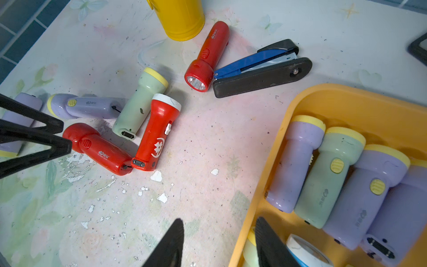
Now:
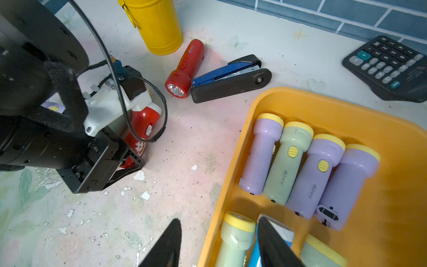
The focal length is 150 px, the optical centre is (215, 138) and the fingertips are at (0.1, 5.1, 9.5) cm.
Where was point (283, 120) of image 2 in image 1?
[325, 124]
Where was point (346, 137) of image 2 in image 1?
[406, 148]
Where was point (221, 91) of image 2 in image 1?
[248, 84]
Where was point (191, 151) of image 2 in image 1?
[211, 153]
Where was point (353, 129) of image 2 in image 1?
[417, 138]
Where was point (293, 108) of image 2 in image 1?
[338, 109]
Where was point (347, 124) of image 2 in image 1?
[409, 132]
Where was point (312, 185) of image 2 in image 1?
[361, 210]
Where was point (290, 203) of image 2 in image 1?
[329, 228]
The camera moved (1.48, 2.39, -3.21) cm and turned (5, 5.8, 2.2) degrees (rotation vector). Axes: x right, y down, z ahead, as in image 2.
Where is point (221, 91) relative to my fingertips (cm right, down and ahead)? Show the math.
In image 1: (248, 84)
Lens distortion: small
With the camera's turn undone = (248, 84) rotated by (-5, -5.8, -2.2) degrees = (230, 98)
Disparity in x = 230 − 221 = 9 px, too small to triangulate
Depth ≈ 29.9 cm
Right of the camera ≈ 1.2 cm
Down from the camera ≈ -8.7 cm
From the fingertips = (right, down, depth) − fingertips = (1.2, -8.7, 29.9) − (0.1, 5.1, 9.5) = (1.1, -13.8, 20.4) cm
Between the fingers? no
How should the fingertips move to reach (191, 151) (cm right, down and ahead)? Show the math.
In image 1: (211, 153)
Lens distortion: small
With the camera's turn undone = (211, 153) rotated by (-5, -5.8, -2.2) degrees = (196, 167)
Disparity in y = 167 − 151 = 16 px
Pixels from centre = 167 − 138 = 29 px
Depth = (focal length × move down − pixels from centre × move ahead) / disparity = (150 × 2.39 − 29 × (-3.21)) / 16 = (358.5 − (-93.09)) / 16 = 451.59 / 16 = 28.2 cm
Right of the camera = (x − centre x) × depth / focal length = (191 − 215) × 28.2 / 150 = -4.5 cm
Down from the camera = (y − centre y) × depth / focal length = (151 − 138) × 28.2 / 150 = 2.4 cm
From the fingertips = (right, down, depth) − fingertips = (-4.5, 2.4, 28.2) − (0.1, 5.1, 9.5) = (-4.6, -2.7, 18.7) cm
Between the fingers? no
